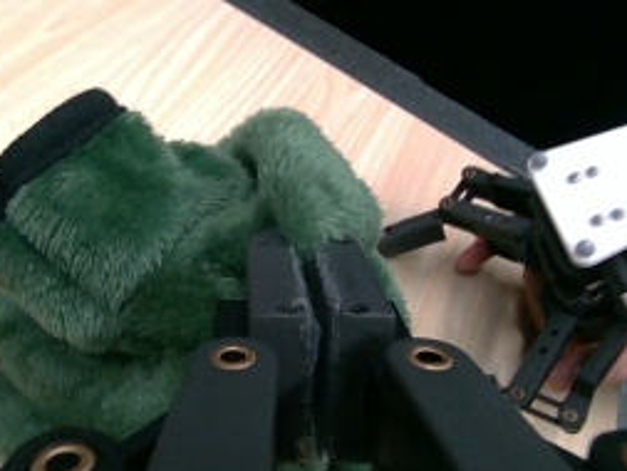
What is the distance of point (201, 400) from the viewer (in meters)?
0.06

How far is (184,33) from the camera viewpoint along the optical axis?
1.263 ft

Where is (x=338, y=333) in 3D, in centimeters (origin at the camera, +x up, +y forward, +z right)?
(-1.5, 8.3, 0.3)

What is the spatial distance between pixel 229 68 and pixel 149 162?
27.6 cm

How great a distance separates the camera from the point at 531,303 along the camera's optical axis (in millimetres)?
340

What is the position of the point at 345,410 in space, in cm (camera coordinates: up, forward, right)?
(-2.7, 8.5, 0.5)

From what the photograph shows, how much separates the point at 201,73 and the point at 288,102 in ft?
0.21

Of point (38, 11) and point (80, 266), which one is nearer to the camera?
point (80, 266)

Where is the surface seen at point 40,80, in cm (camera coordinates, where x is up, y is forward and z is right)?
(9.5, 31.3, -16.8)

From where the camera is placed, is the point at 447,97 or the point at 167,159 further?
the point at 447,97

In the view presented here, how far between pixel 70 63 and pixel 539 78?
1.17m

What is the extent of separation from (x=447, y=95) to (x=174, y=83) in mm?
1150

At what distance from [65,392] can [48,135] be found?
0.200ft

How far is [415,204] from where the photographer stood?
376mm

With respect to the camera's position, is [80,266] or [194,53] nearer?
[80,266]

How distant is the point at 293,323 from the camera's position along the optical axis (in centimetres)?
8.1

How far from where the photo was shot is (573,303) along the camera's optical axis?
26.2 cm

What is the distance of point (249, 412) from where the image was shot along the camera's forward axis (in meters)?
0.06

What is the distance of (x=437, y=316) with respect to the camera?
1.080 feet

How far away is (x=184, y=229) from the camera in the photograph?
0.12 meters

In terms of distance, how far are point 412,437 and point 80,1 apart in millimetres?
395

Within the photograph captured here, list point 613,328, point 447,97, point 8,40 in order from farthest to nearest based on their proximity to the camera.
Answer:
1. point 447,97
2. point 8,40
3. point 613,328

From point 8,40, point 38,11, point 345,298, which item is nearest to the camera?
point 345,298
